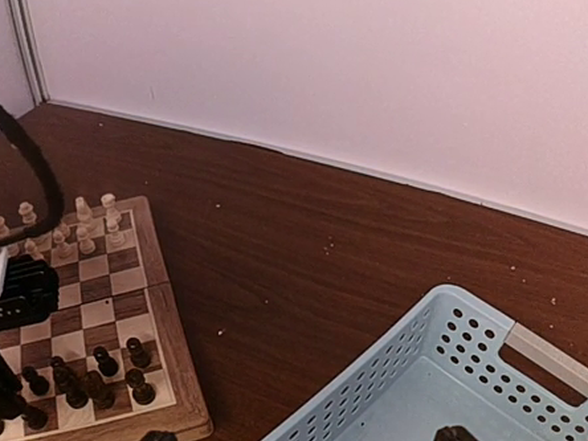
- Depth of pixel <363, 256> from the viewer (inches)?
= 18.2
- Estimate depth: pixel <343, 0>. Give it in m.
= 0.485
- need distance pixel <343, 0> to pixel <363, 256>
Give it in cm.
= 29.7
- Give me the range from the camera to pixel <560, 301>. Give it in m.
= 0.408
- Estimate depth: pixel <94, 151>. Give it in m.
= 0.616
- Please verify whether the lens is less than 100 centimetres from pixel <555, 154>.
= Yes
